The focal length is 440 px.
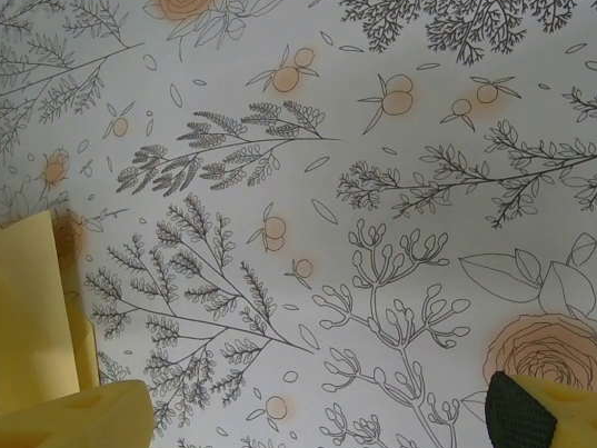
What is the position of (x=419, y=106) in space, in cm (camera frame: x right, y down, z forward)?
(4.3, -4.2, 15.3)

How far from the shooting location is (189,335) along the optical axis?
18.6 centimetres

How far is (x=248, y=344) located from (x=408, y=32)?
0.436 ft

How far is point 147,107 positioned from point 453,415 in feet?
0.598

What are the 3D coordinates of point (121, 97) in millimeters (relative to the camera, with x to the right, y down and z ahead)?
(-86, -62, 214)

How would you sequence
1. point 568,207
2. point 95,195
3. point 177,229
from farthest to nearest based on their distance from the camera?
point 95,195 → point 177,229 → point 568,207

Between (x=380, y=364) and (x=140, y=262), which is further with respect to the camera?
(x=140, y=262)

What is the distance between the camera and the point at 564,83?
0.134m

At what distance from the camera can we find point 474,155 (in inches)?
5.65

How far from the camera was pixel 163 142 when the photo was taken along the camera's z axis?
0.201 metres

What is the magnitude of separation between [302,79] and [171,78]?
0.220 ft

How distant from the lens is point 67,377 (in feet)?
0.675

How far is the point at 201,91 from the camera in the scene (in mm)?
194

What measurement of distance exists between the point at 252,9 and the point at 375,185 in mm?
95

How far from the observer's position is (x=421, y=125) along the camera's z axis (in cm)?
15.2

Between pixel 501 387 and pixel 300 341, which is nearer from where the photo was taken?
pixel 501 387

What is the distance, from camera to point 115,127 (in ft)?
0.704

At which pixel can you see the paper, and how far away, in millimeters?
[13, 310], 219 millimeters
